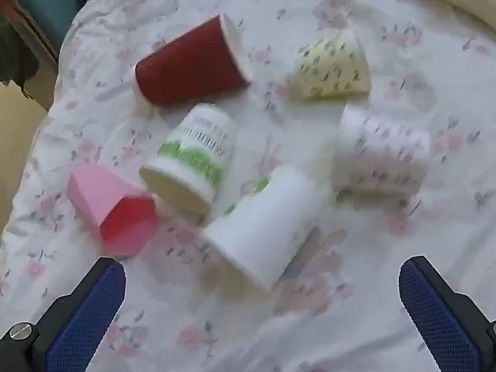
1. Suppose the green-print cup at (x=186, y=172) and the white cup at (x=261, y=231) trade spots. Would the green-print cup at (x=186, y=172) then be the one farther right in the image?
Yes.
2. Which direction, left or right from the camera's perspective, does the green-print cup at (x=186, y=172) travel if someone pushes it directly away from the white cup at (x=261, y=231)?
Left.
